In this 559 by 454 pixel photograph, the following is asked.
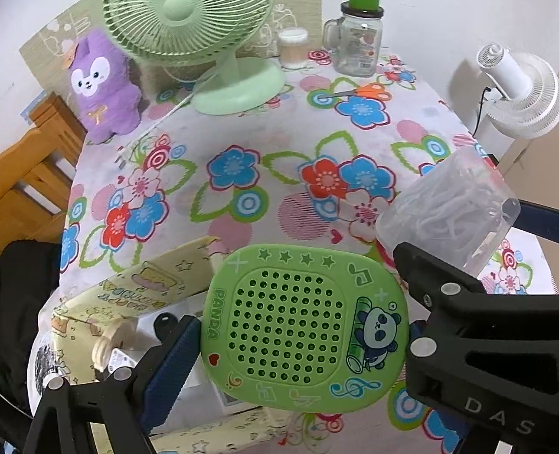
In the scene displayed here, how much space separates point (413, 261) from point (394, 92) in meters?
0.420

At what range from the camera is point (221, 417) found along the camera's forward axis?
210 millimetres

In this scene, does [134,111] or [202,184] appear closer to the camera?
[202,184]

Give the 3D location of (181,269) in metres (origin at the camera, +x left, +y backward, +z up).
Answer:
(0.082, -0.209, -0.034)

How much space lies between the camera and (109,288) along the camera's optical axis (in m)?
0.192

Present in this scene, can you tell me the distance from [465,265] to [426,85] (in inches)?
18.20

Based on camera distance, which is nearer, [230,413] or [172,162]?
[230,413]

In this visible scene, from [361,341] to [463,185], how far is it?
10.1cm

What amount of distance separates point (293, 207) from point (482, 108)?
0.657 meters

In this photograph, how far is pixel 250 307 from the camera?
4.37 inches

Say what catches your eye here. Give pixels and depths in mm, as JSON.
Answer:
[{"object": "open yellow gift box", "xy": [140, 294], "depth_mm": 217}, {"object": "green panda speaker", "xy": [305, 328], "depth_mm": 104}, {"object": "floral tablecloth", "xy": [257, 159], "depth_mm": 352}]

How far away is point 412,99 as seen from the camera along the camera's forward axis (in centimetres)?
38.9

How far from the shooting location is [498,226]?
11.1cm

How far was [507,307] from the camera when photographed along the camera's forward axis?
53 mm

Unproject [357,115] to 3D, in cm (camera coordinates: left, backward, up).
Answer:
(-11.7, -37.6, 17.6)

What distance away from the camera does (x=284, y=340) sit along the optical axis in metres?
0.103

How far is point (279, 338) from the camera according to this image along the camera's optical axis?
0.338ft

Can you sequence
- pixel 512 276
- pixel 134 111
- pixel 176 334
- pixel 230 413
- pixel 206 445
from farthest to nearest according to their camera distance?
pixel 134 111 > pixel 512 276 > pixel 230 413 > pixel 206 445 > pixel 176 334
